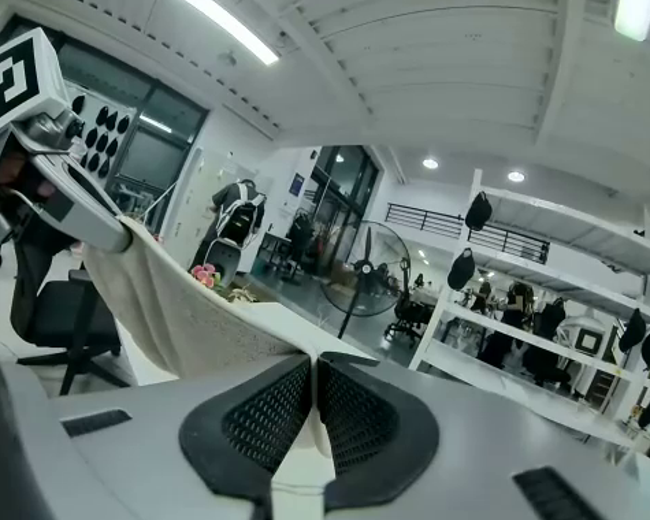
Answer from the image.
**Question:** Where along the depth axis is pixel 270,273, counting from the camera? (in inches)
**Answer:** ~158.6in

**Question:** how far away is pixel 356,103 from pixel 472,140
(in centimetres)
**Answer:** ~133.1cm

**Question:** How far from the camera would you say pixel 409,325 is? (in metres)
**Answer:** ~2.795m

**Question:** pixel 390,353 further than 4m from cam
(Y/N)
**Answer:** N

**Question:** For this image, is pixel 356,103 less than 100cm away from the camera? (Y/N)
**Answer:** N

